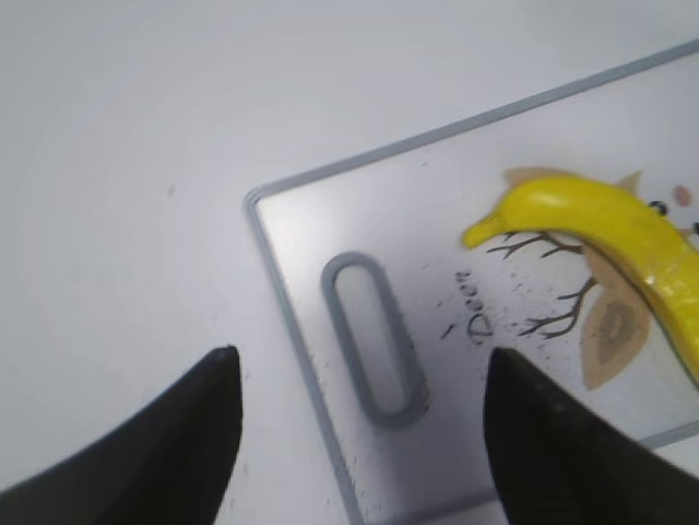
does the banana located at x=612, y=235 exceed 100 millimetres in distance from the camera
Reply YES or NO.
YES

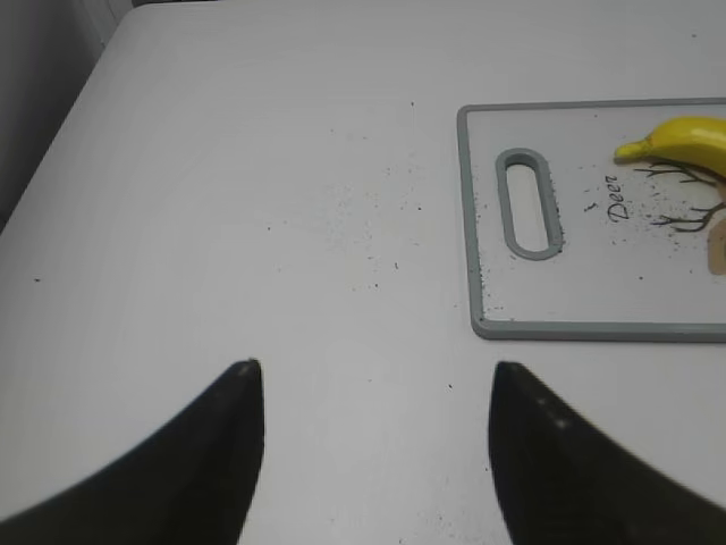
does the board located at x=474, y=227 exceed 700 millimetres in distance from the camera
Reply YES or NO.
NO

